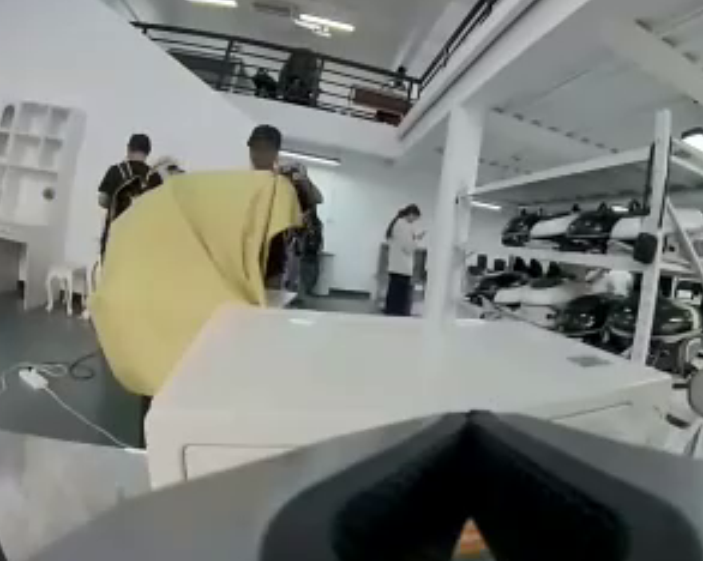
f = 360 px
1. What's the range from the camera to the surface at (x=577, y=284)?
Estimated at 168.5 cm.
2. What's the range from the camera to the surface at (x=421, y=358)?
Estimated at 30.6 cm.
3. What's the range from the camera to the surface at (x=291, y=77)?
Estimated at 482.5 cm.
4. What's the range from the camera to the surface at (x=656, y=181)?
Estimated at 91.6 cm.
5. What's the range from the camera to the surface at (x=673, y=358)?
Estimated at 99.7 cm.
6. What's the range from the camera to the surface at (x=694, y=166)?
Estimated at 97.8 cm.
